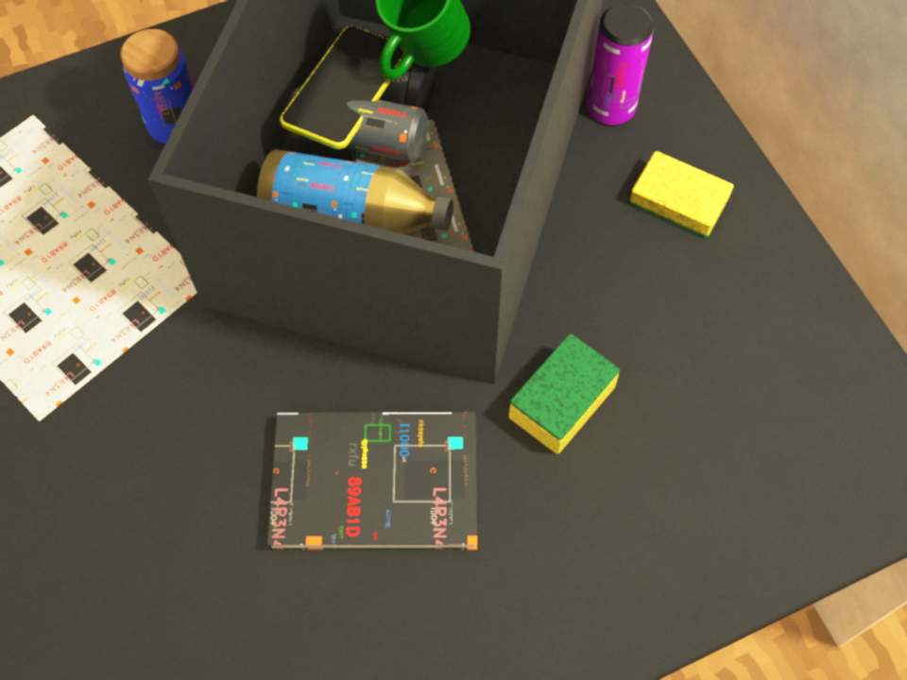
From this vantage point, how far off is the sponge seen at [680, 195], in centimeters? 114.5
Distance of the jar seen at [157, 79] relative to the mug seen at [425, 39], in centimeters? 26.9
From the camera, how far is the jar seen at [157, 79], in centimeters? 111.7
